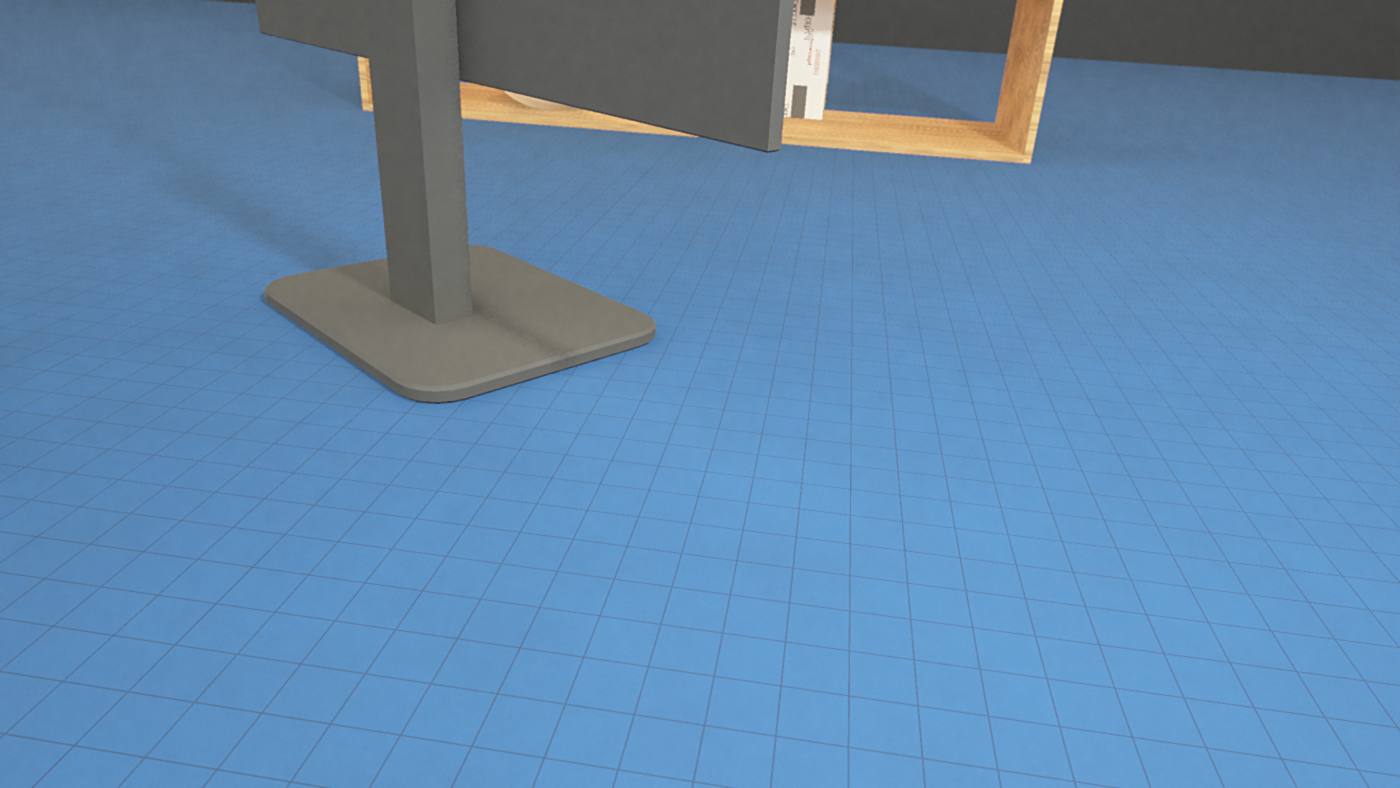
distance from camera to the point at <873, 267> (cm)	73.8
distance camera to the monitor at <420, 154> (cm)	51.3
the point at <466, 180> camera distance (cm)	93.5
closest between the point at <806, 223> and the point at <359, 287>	point at <359, 287>
